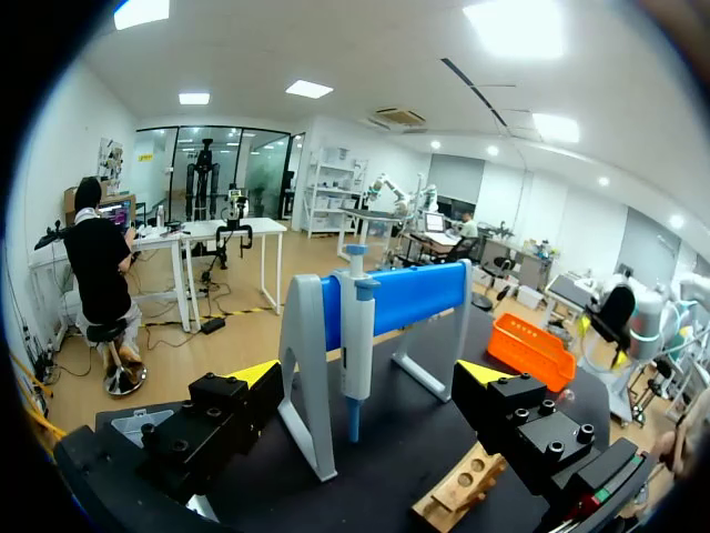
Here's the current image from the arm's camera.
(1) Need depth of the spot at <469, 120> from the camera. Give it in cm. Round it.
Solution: 286cm
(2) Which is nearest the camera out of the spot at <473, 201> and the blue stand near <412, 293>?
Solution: the blue stand near <412, 293>
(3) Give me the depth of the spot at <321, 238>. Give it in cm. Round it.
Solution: 449cm
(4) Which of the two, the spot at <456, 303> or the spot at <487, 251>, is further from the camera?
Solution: the spot at <487, 251>
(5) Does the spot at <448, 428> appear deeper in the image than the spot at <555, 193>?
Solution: no
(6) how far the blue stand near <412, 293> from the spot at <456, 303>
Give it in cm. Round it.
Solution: 12cm
